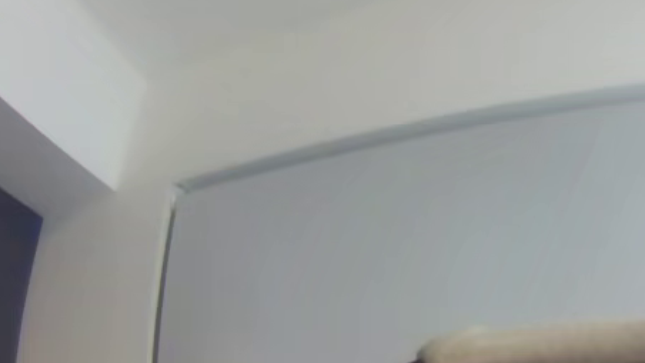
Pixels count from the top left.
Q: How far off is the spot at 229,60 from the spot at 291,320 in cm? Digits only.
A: 73
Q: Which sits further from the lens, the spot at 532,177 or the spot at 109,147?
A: spot at 109,147
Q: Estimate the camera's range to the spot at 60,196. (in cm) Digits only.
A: 124
